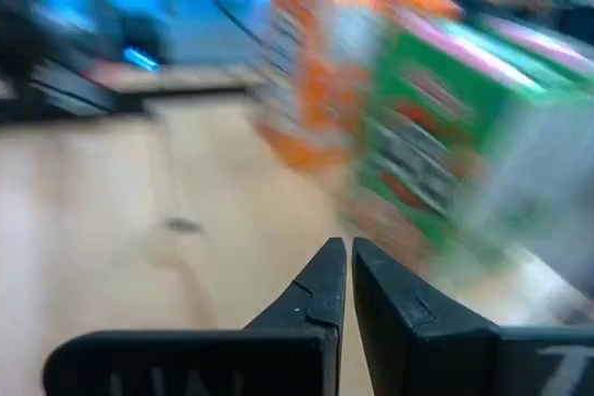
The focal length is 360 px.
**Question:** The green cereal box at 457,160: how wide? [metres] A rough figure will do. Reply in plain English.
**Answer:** Best guess: 0.09 metres.

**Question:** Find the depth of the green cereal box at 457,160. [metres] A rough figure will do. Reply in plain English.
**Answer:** 0.14 metres or so.

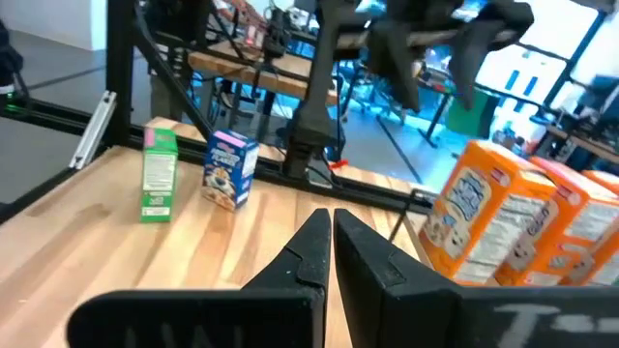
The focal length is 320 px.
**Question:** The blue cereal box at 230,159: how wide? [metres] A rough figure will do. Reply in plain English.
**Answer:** Best guess: 0.08 metres.

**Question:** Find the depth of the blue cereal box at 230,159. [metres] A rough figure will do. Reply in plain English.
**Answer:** 0.51 metres or so.

